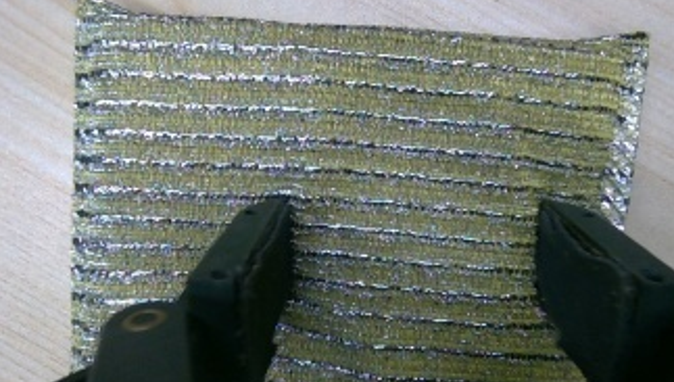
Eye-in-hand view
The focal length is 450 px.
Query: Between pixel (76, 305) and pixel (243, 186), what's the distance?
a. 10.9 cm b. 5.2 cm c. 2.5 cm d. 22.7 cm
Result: b. 5.2 cm
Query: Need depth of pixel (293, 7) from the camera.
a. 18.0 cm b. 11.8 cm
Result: b. 11.8 cm
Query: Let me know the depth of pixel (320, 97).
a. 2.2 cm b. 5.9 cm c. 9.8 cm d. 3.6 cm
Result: c. 9.8 cm
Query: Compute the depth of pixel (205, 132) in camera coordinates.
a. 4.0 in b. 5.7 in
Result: a. 4.0 in
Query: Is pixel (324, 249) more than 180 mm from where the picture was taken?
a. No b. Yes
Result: a. No
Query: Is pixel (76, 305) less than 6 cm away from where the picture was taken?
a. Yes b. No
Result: b. No
